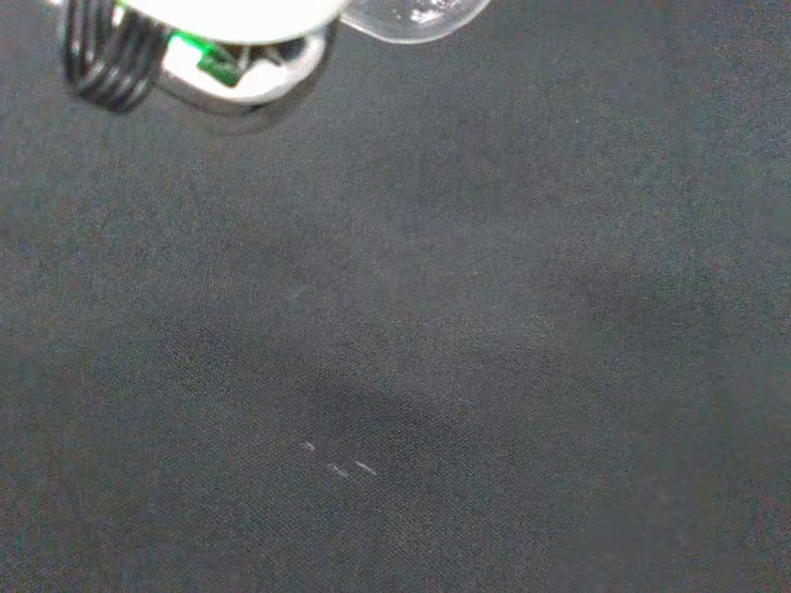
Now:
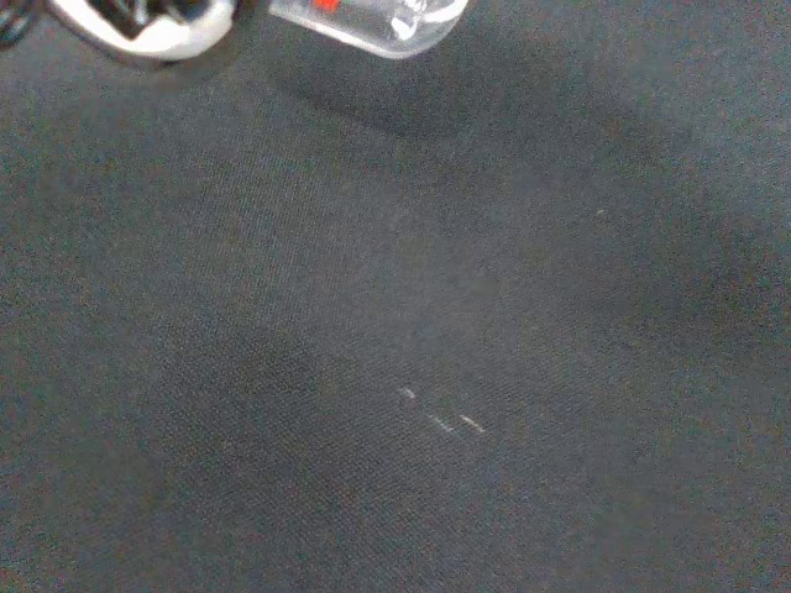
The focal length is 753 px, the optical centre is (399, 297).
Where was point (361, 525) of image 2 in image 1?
[269, 565]
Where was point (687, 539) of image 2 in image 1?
[557, 554]
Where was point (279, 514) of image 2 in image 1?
[198, 561]
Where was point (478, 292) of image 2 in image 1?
[370, 351]
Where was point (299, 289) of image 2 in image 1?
[211, 363]
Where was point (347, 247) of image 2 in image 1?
[253, 322]
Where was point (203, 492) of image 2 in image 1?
[130, 547]
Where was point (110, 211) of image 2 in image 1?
[42, 309]
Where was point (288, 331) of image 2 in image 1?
[202, 401]
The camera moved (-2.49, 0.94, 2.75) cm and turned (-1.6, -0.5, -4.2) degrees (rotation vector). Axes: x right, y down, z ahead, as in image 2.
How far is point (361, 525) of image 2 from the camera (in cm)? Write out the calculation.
Match in image 1: (269, 565)
Lens distortion: small
Without the rotation = (269, 565) rotated by (1.6, 0.5, 4.2) degrees = (259, 531)
Disparity in x = 259 − 361 = -102 px
Pixels from centre = 259 − 399 = -140 px
Depth = (focal length × move right − pixels from centre × move ahead) / disparity = (753 × (-2.49) − (-140) × 2.75) / (-102) = (-1874.97 − (-385)) / (-102) = -1489.97 / (-102) = 14.6 cm
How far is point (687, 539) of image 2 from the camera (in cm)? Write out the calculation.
Match in image 1: (557, 554)
Lens distortion: small
Without the rotation = (557, 554) rotated by (1.6, 0.5, 4.2) degrees = (544, 542)
Disparity in x = 544 − 687 = -143 px
Pixels from centre = 544 − 399 = 145 px
Depth = (focal length × move right − pixels from centre × move ahead) / disparity = (753 × (-2.49) − 145 × 2.75) / (-143) = (-1874.97 − 398.75) / (-143) = -2273.72 / (-143) = 15.9 cm
